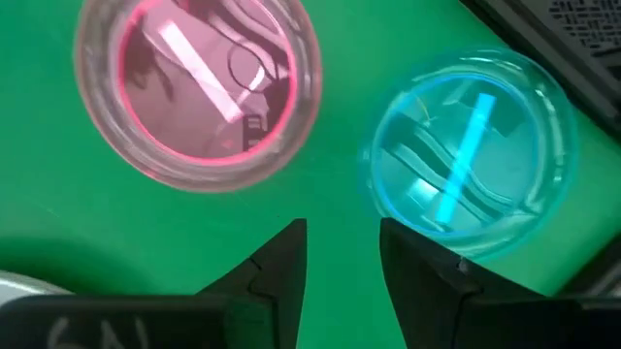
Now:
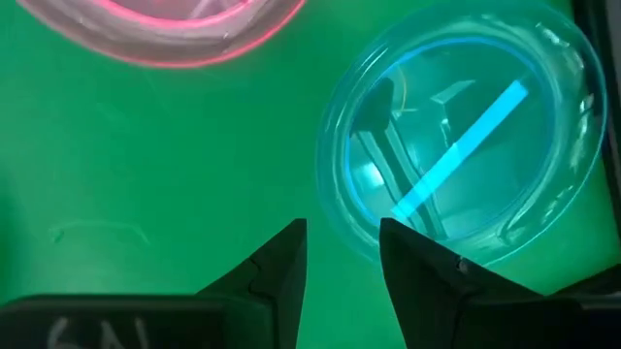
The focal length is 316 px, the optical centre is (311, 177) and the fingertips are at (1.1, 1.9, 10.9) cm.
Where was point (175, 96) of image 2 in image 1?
[256, 199]
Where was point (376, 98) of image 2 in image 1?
[397, 122]
